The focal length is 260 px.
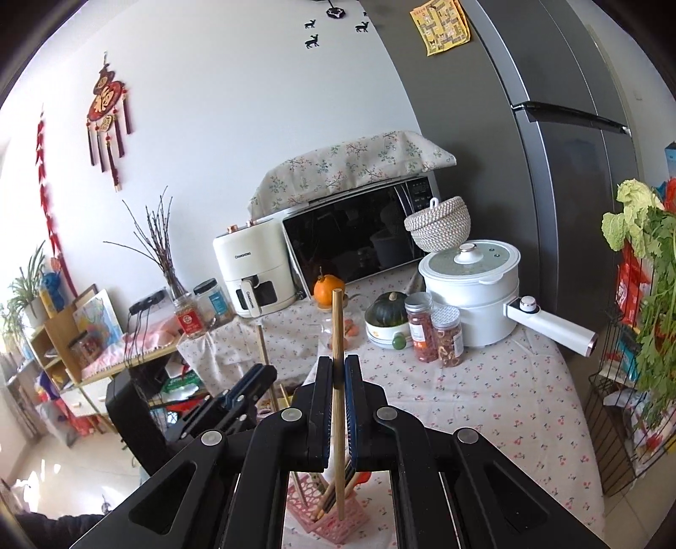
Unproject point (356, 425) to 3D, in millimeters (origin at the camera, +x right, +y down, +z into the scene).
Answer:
(5, 40, 74)

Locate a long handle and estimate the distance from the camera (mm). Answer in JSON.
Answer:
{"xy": [556, 327], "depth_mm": 331}

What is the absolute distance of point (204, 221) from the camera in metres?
0.930

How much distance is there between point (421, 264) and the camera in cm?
57.3

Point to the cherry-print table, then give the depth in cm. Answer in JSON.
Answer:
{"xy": [486, 401], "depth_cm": 38.4}

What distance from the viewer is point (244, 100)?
2.561 ft

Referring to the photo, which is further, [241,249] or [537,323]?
[241,249]

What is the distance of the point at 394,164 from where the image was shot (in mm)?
631

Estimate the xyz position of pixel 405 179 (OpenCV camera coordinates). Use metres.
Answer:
(0.186, -0.336, 0.674)

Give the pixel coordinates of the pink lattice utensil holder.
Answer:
[334, 522]

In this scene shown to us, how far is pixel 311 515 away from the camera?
0.267 meters

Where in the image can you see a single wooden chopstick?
(337, 334)

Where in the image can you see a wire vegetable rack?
(629,359)

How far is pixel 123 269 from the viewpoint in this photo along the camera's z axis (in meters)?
0.919

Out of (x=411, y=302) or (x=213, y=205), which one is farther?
(x=213, y=205)

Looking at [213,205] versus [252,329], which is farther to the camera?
[213,205]

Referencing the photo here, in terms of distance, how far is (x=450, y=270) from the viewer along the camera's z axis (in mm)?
502

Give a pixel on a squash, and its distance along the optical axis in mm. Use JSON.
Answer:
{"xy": [387, 321], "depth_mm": 606}

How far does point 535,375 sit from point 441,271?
11.42 inches

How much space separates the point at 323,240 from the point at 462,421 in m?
0.564

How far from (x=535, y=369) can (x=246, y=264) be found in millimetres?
798

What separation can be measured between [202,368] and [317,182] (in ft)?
2.462

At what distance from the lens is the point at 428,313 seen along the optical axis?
0.492m
